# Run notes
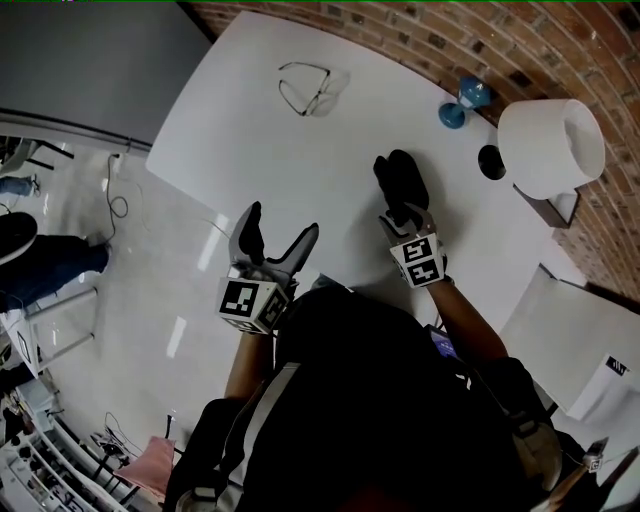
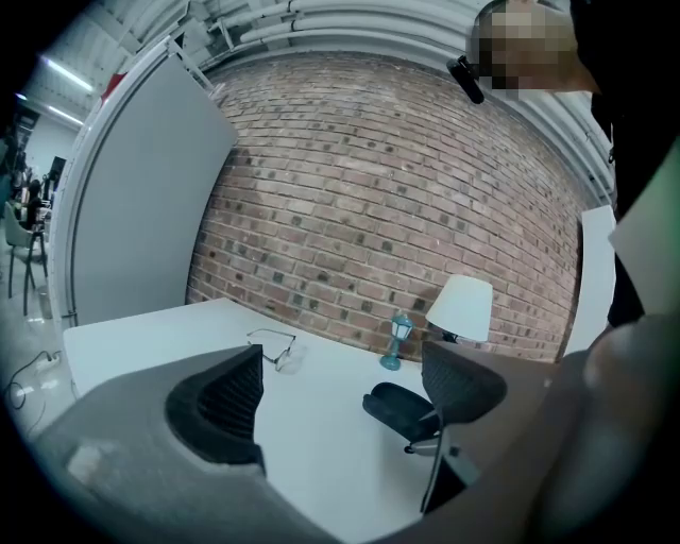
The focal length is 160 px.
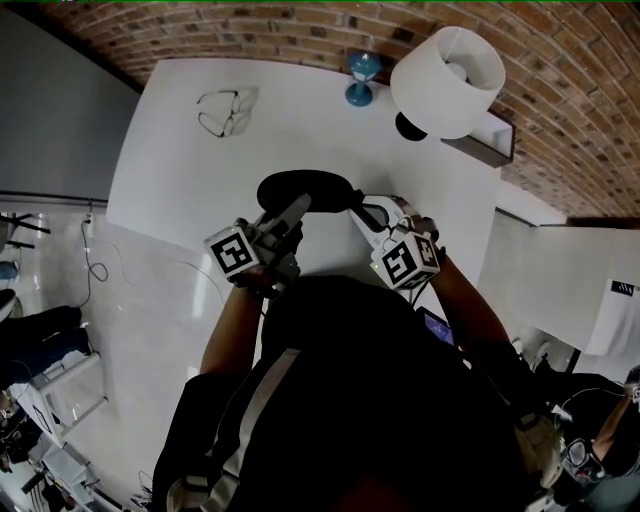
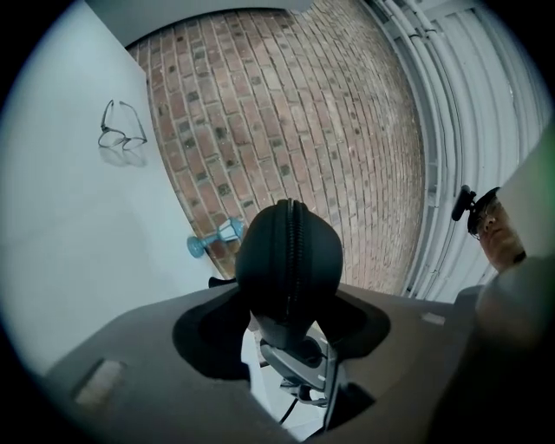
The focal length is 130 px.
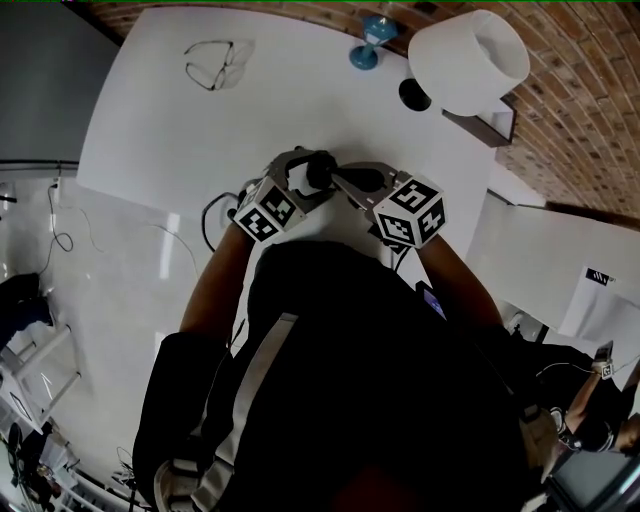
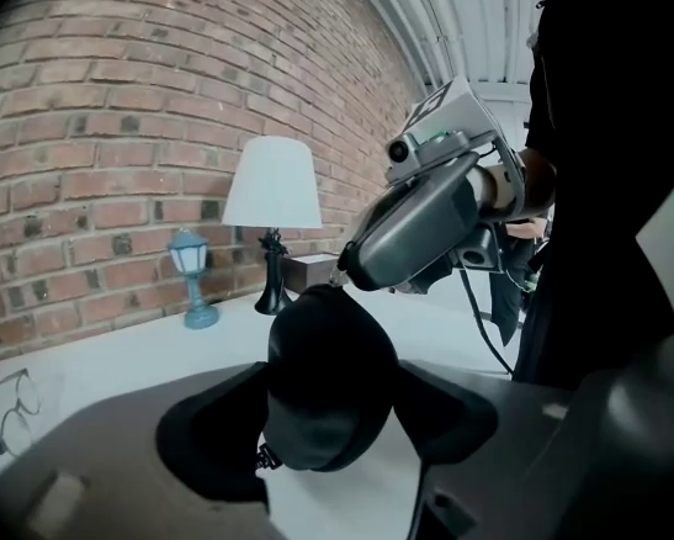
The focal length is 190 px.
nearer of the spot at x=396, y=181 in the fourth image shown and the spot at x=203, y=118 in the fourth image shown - the spot at x=203, y=118 in the fourth image shown
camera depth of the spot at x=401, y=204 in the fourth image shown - 75.7 cm
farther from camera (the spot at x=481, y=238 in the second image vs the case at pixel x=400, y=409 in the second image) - the spot at x=481, y=238 in the second image
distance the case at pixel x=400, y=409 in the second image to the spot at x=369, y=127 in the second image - 96.4 cm
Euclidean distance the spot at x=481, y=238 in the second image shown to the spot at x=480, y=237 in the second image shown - 0.7 cm
